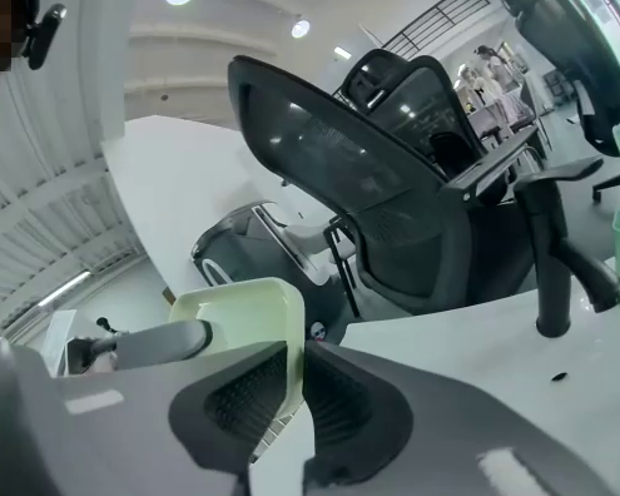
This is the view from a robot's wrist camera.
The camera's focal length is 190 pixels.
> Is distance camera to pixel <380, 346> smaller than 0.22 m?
No
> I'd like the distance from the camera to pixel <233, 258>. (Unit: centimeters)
I'd say 108.1 cm.
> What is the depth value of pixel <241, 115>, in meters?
Around 0.289 m.
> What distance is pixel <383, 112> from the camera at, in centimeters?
61.1 cm.
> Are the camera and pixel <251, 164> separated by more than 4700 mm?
No
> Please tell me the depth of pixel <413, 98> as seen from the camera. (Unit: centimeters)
I'd say 53.4 cm.
